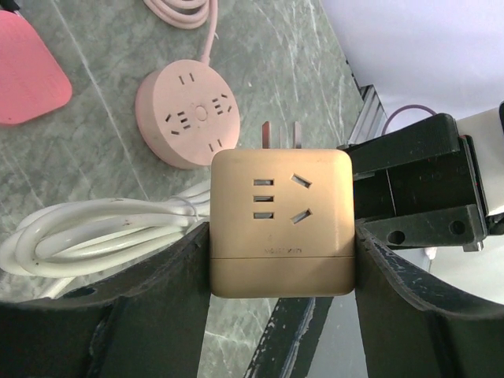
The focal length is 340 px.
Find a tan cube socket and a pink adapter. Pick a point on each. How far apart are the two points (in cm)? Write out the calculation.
Tan cube socket: pixel (281, 231), depth ≈ 12.4 cm
Pink adapter: pixel (20, 87), depth ≈ 22.0 cm
Offset across the image ≈ 19.6 cm
Depth offset = 22.0 − 12.4 = 9.6 cm
Straight-line distance = √(offset across the image² + depth offset²) = √(19.6² + 9.6²) = 21.8 cm
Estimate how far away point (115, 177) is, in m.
0.28
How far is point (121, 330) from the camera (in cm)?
6.8
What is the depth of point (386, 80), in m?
0.70
